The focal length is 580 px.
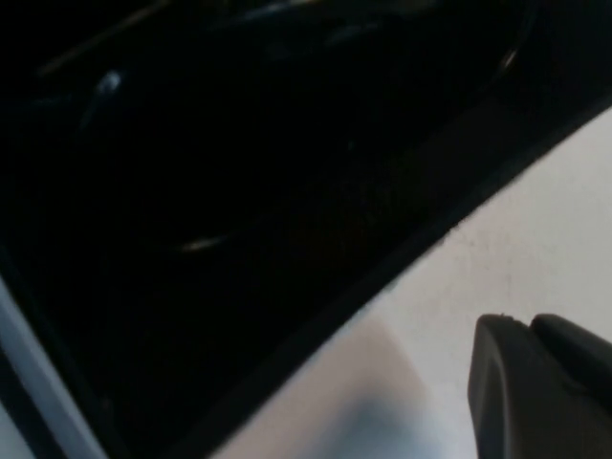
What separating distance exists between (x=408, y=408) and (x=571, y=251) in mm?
76

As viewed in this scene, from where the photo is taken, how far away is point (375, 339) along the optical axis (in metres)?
0.123

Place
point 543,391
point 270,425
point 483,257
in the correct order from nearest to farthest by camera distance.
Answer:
point 543,391 < point 270,425 < point 483,257

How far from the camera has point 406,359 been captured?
4.97 inches

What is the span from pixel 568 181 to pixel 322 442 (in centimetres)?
11.2

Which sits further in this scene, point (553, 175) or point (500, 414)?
point (553, 175)

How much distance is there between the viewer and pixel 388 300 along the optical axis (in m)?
0.127

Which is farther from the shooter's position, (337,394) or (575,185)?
(575,185)

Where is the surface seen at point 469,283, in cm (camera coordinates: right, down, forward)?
(4.0, 1.0, 14.1)

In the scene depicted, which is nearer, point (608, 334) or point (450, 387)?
point (450, 387)

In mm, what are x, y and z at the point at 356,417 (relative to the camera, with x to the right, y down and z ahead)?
(11, 35, 116)

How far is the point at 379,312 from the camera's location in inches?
4.93

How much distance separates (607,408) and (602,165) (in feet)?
0.432

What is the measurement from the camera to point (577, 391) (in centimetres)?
8.0

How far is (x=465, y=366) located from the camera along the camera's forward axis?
0.440 ft

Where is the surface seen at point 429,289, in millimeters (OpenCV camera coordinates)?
(29, 11, 134)

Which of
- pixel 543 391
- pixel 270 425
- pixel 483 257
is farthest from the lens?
pixel 483 257

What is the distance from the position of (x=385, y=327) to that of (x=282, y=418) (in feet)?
0.103

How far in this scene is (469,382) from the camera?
13.0 centimetres

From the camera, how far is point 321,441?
111 millimetres

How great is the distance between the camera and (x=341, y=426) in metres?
0.114

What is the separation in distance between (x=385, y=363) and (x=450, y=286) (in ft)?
0.091
